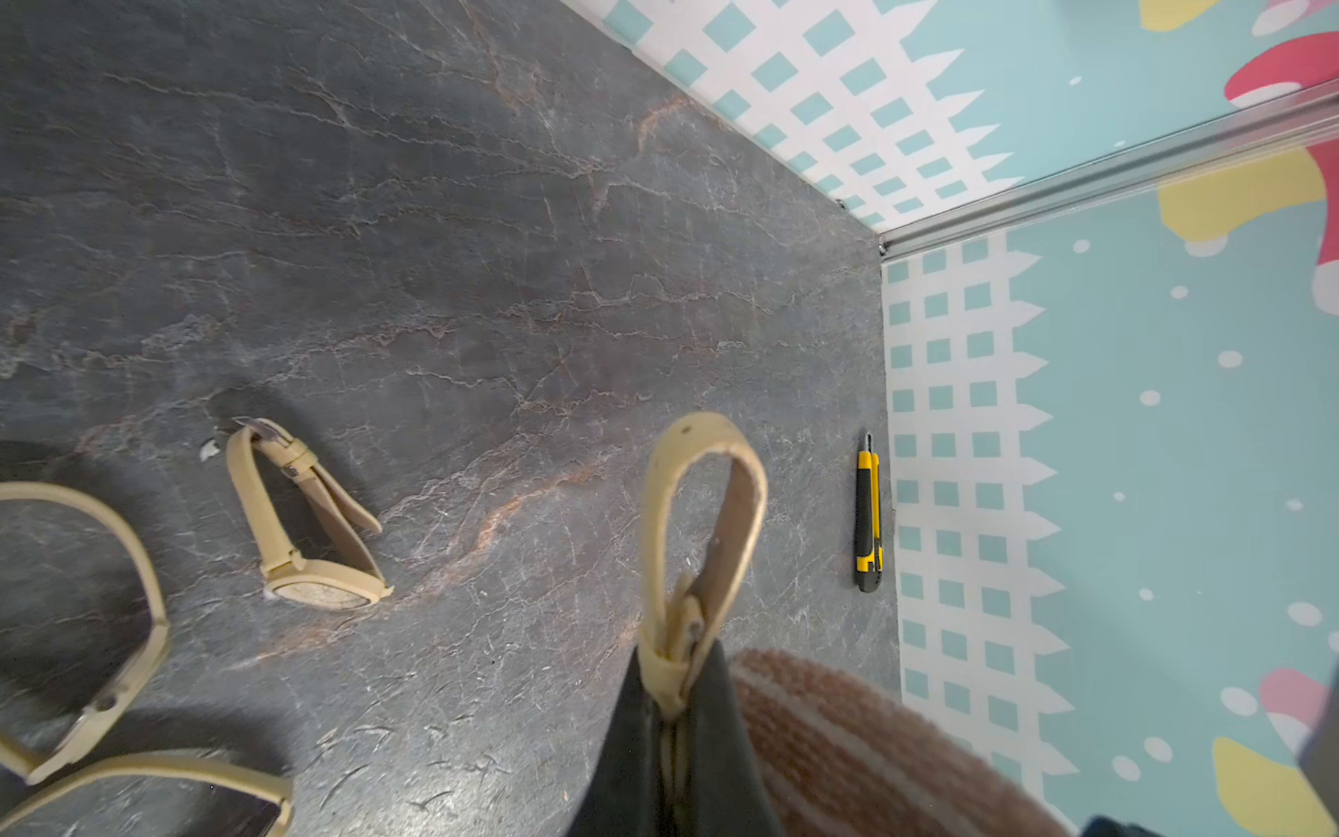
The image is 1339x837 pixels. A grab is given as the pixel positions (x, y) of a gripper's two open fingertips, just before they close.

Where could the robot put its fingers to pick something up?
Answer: [[214, 591], [369, 470]]

